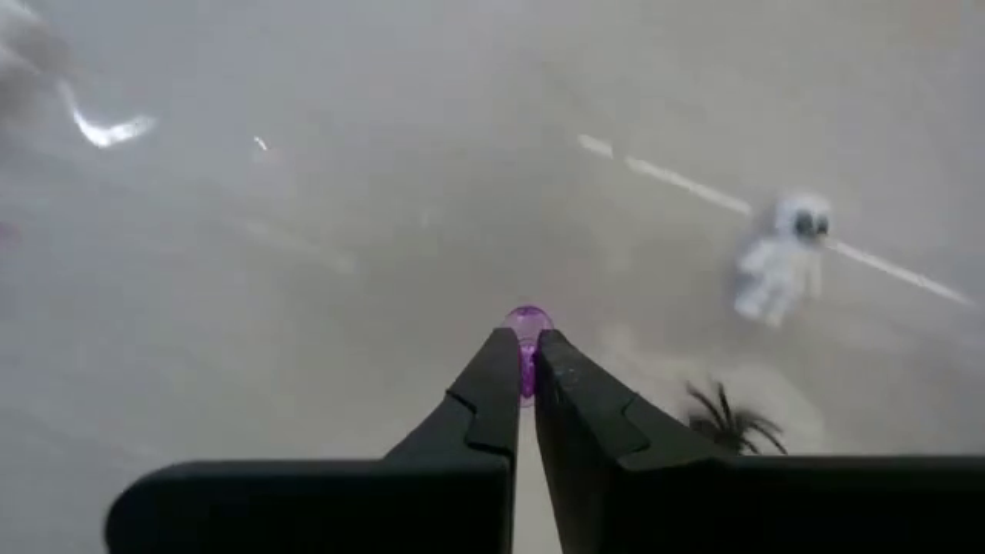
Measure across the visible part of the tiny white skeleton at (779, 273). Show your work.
Real span ≈ 3.7 cm
Opposite edges: (772, 325), (790, 195)
Apparent span = √((790 − 772)² + (325 − 195)²) = 131 px
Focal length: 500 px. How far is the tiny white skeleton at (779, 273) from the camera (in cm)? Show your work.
Distance = focal length × real span ÷ apparent span = 500 × 3.7 ÷ 131 = 14.1 cm
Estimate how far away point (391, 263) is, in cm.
14.8
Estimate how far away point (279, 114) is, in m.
0.143
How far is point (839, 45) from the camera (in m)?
0.132
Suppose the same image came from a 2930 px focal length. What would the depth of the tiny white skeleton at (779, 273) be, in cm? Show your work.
Distance = focal length × real span ÷ apparent span = 2930 × 3.7 ÷ 131 = 82.8 cm
